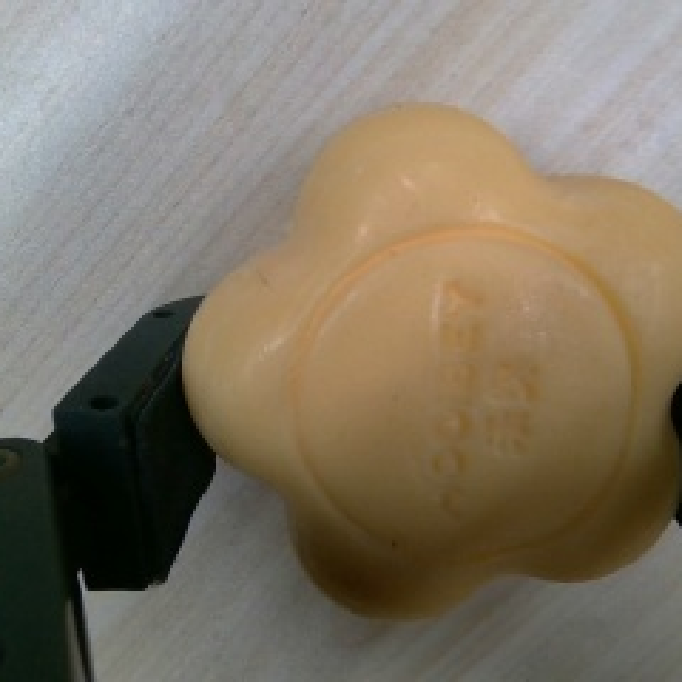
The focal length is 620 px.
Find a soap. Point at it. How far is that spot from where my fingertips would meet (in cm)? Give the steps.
Where the fingertips would meet: pixel (436, 352), depth ≈ 11.2 cm
Soap: pixel (441, 353), depth ≈ 6.8 cm
Ahead = object depth − fingertip depth = 6.8 − 11.2 = -4.4 cm
Right of the fingertips ≈ -0.3 cm
Down from the fingertips ≈ -0.1 cm
Total distance = √(ahead² + right² + down²) = √((-4.4)² + (-0.3)² + (-0.1)²) = 4.4 cm
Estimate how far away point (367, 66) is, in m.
0.098
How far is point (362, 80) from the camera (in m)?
0.098
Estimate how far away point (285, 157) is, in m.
0.100
